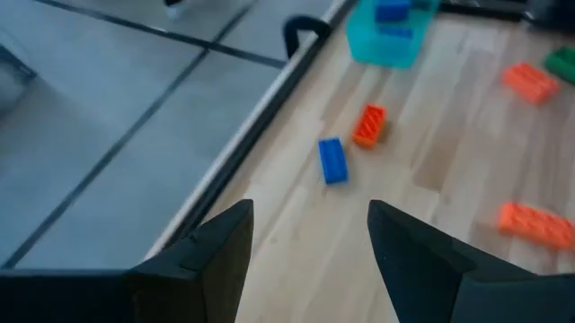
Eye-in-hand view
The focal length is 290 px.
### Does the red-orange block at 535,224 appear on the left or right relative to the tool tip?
right

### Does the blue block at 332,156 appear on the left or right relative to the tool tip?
right

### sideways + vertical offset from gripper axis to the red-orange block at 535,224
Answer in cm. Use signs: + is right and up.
(26.1, -11.6)

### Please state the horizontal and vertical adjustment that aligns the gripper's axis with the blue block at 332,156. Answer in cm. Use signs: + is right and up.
(5.0, -7.4)

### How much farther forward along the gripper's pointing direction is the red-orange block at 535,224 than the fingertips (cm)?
18.0

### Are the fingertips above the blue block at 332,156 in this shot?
no

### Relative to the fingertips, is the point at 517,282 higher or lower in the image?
lower

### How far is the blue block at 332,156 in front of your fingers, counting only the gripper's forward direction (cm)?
29.1

